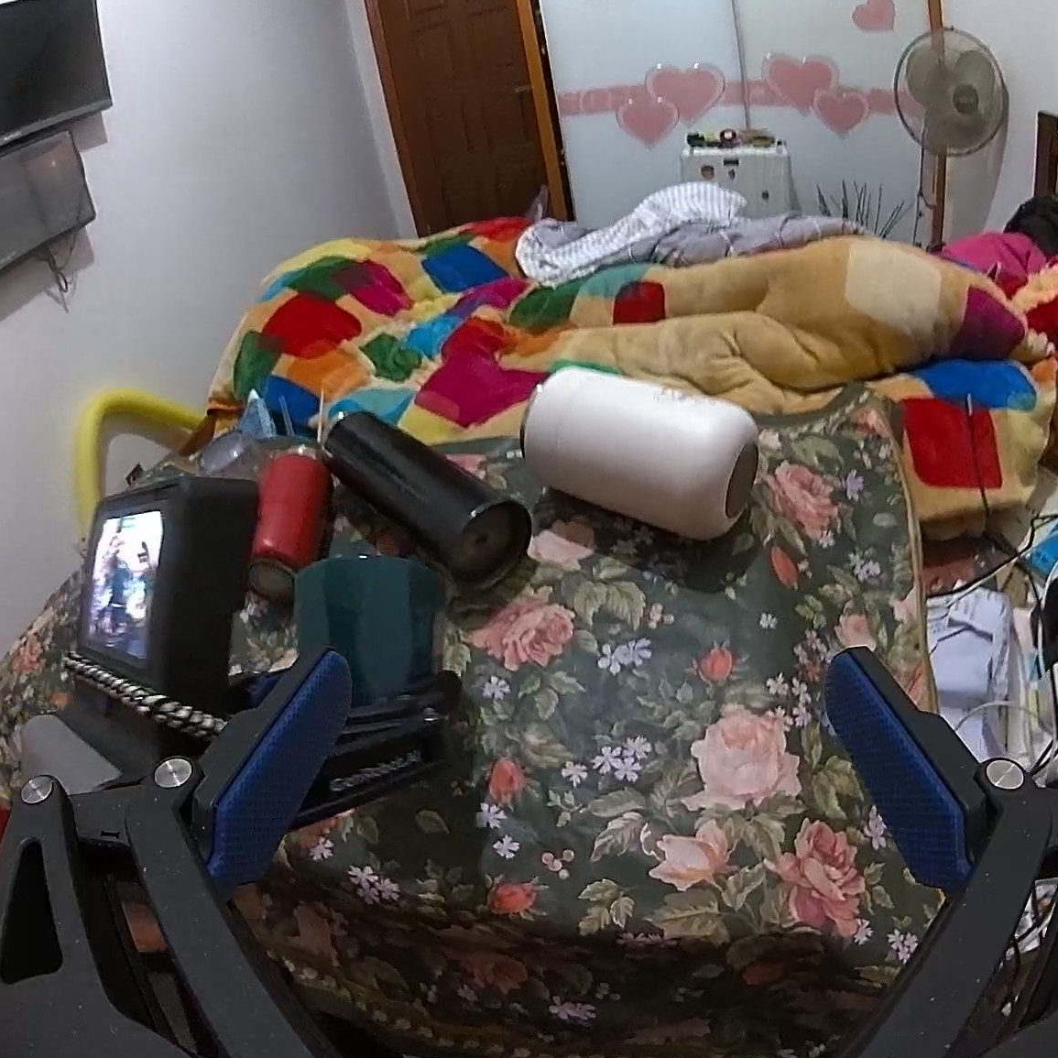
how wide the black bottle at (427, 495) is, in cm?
Around 5.4 cm, I'd say.
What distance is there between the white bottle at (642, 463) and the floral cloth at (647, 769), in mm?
My estimate is 164 mm.
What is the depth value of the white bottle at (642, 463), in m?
It's about 0.315 m away.
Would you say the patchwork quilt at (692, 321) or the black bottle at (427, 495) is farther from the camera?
Looks like the patchwork quilt.
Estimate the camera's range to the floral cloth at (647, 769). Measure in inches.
Looks like 9.8 in.
